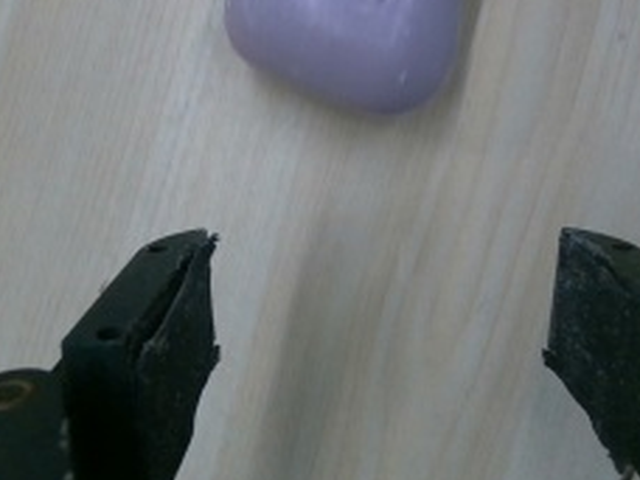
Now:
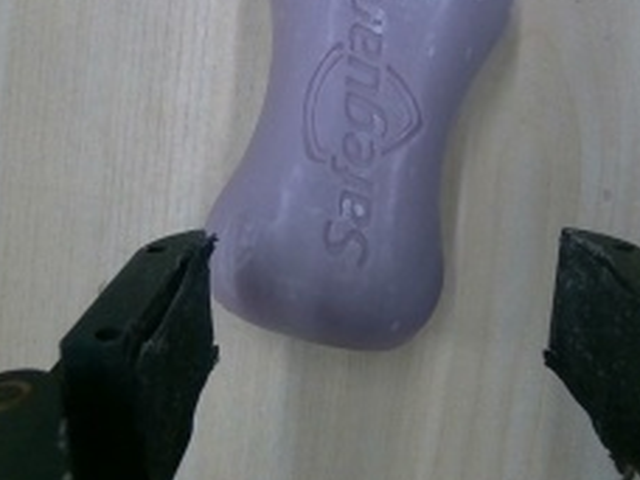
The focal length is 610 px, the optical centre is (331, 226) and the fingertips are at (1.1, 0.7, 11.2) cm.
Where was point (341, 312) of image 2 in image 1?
[354, 47]
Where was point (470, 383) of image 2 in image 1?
[462, 194]
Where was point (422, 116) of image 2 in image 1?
out of view
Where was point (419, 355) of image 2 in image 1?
[417, 157]
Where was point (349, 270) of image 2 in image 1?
[369, 3]
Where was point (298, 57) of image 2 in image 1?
out of view
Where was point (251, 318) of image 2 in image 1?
[264, 60]
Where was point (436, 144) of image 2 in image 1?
out of view
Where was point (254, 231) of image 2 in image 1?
out of view
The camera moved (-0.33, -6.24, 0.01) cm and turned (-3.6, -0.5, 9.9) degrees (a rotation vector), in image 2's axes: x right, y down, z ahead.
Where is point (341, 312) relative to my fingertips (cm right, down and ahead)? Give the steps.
Same point in image 1: (354, 47)
Lens distortion: small
With the camera's turn undone = (354, 47) rotated by (3.6, 0.5, -9.9) degrees = (325, 3)
Shift in y = 3 - 312 = -309 px
Pixels from centre = 3 - 226 = -223 px
Depth = (focal length · move down - pixels from centre · move ahead) / shift = (610 · (-6.24) - (-223) · 0.01) / (-309) = (-3806.4 - (-2.23)) / (-309) = -3804.17 / (-309) = 12.3 cm
Right of the camera = (x - centre x) · depth / focal length = (341 - 331) · 12.3 / 610 = 0.2 cm
Down from the camera = (y - centre y) · depth / focal length = (312 - 226) · 12.3 / 610 = 1.7 cm
Offset = (right, down, depth) - fingertips = (0.2, 1.7, 12.3) - (1.1, 0.7, 11.2) = (-0.9, 1.0, 1.1) cm
Would closing now pinch that exact spot? maybe
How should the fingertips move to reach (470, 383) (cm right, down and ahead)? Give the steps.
Same point in image 1: (462, 194)
Lens distortion: small
With the camera's turn undone = (462, 194) rotated by (3.6, 0.5, -9.9) degrees = (458, 133)
Shift in y = 133 - 383 = -250 px
Pixels from centre = 133 - 226 = -93 px
Depth = (focal length · move down - pixels from centre · move ahead) / shift = (610 · (-6.24) - (-93) · 0.01) / (-250) = (-3806.4 - (-0.93)) / (-250) = -3805.47 / (-250) = 15.2 cm
Right of the camera = (x - centre x) · depth / focal length = (470 - 331) · 15.2 / 610 = 3.5 cm
Down from the camera = (y - centre y) · depth / focal length = (383 - 226) · 15.2 / 610 = 3.9 cm
Offset = (right, down, depth) - fingertips = (3.5, 3.9, 15.2) - (1.1, 0.7, 11.2) = (2.4, 3.2, 4.0) cm
Would closing now pinch that exact spot? no
